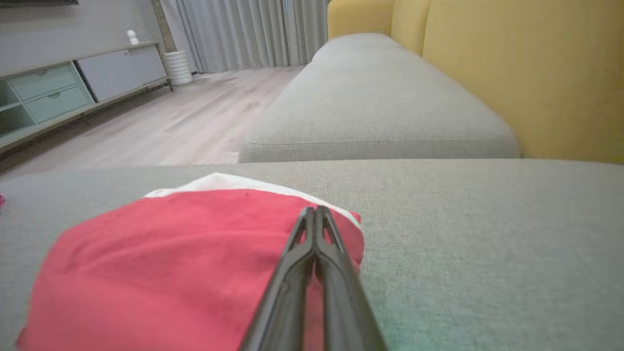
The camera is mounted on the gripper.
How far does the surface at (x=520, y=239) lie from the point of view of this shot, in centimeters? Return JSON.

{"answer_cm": 17.5}

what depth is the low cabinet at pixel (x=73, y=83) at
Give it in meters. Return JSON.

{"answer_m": 1.649}

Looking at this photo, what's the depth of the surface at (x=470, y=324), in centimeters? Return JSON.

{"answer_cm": 13.0}

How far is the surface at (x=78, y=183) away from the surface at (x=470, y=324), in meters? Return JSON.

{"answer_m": 0.481}

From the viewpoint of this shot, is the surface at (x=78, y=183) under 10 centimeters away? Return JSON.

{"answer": false}

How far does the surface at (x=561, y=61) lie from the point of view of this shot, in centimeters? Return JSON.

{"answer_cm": 36.3}

